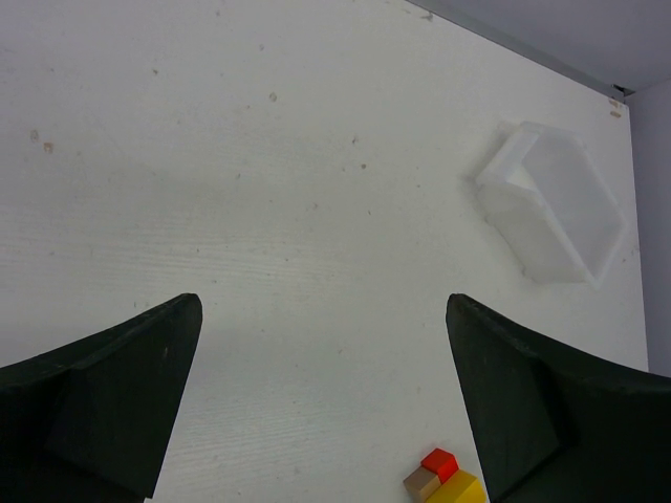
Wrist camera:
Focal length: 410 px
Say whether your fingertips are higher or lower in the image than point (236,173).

lower

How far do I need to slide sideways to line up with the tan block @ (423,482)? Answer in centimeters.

right 8.5

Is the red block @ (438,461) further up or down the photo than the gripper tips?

down

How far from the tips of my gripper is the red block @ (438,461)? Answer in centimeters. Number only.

32.5

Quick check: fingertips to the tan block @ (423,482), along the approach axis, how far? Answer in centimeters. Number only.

1.4

